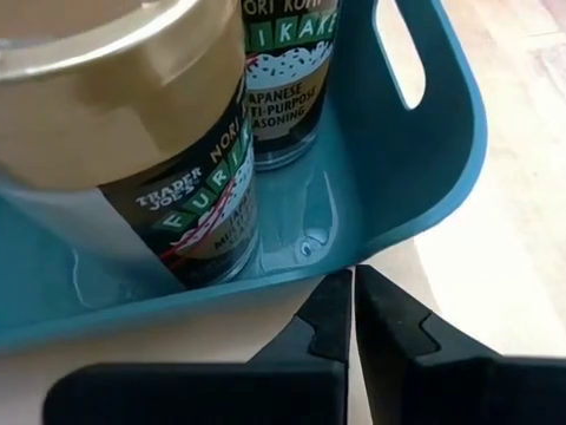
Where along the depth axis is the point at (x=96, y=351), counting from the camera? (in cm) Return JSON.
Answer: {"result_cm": 14.3}
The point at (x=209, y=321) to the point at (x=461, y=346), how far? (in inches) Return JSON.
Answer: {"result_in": 4.2}
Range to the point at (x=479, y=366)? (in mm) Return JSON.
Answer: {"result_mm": 38}
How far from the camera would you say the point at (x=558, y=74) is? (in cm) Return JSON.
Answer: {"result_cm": 20.5}
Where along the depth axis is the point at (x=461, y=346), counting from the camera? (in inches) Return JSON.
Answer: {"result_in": 2.4}
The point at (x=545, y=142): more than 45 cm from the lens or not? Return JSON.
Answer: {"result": false}
